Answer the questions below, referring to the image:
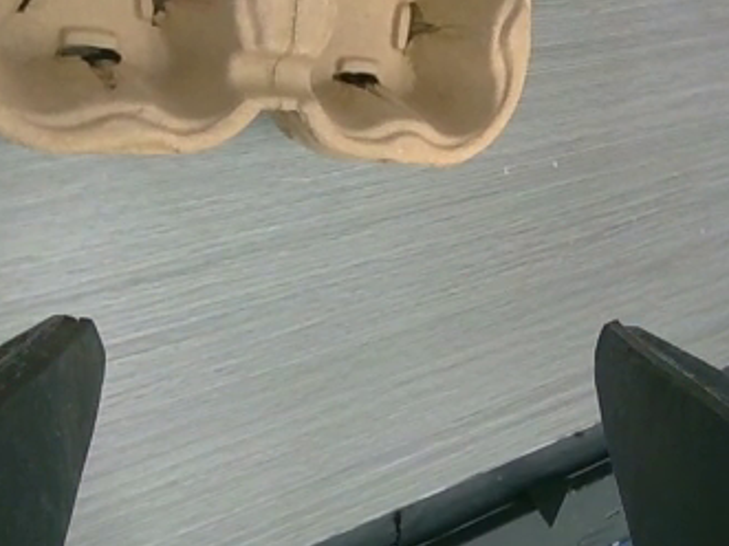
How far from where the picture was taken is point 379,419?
17.56 inches

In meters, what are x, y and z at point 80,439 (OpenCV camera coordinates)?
(-0.046, 0.027, 0.142)

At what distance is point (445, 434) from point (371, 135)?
0.22 metres

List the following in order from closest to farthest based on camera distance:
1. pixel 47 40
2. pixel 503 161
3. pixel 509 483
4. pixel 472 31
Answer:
pixel 47 40 → pixel 472 31 → pixel 503 161 → pixel 509 483

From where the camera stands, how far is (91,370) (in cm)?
14.9

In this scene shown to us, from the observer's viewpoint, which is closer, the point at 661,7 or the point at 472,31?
the point at 472,31

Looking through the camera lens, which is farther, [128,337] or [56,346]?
[128,337]

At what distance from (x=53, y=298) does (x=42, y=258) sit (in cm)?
1.7

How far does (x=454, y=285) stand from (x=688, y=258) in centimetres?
18.8

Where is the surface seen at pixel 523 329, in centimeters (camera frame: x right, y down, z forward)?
(8.8, 3.1, 48.4)

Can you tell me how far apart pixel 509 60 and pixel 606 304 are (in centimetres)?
22.5

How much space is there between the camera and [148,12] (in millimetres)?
295

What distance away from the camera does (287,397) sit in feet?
1.35

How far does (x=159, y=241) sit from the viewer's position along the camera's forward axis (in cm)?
35.5

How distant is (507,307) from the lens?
47.2cm

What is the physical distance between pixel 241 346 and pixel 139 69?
142 millimetres

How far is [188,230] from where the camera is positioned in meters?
0.36

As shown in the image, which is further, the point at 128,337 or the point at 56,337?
the point at 128,337

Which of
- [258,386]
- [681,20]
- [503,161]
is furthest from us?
[681,20]

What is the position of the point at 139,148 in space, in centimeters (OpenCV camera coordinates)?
(-7.1, -3.9, 27.0)

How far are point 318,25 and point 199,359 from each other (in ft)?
0.53

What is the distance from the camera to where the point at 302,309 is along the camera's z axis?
40.2 centimetres

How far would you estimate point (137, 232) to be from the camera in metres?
0.35
